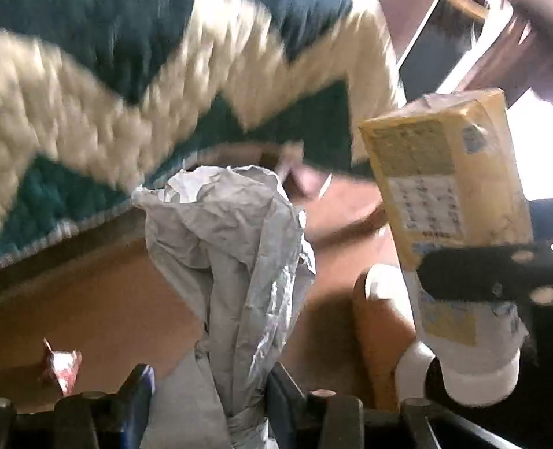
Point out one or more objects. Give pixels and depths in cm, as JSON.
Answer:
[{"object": "brown floor", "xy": [11, 325], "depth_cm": 46.6}]

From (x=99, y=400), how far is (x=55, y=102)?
200 mm

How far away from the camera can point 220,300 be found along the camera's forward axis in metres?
0.120

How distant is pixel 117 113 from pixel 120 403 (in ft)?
0.729

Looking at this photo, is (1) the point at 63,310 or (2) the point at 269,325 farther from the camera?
(1) the point at 63,310

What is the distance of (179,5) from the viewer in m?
0.256

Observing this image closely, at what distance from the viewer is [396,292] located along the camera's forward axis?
0.607 metres

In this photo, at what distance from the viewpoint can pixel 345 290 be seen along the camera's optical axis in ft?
2.073

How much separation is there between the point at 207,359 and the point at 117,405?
3.5 cm

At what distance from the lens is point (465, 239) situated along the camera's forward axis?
0.139 metres

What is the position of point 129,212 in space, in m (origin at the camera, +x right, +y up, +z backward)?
(-0.162, 0.015, -0.460)

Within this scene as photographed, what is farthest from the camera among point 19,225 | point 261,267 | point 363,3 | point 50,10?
point 363,3

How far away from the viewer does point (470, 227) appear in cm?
13.7

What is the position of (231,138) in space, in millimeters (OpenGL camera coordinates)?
(-42, 85, -418)

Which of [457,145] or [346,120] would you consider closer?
[457,145]

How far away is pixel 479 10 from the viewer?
0.660 meters

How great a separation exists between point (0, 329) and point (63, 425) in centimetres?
49.7

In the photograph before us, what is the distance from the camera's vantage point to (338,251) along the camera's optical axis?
0.658 m
